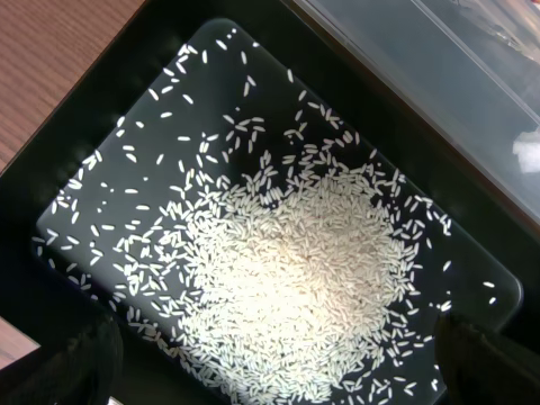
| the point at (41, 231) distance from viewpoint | 19.6 centimetres |
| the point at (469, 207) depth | 19.9 centimetres |
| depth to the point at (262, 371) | 20.9 centimetres |
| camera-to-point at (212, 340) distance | 20.5 centimetres |
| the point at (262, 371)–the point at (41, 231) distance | 14.4 centimetres |
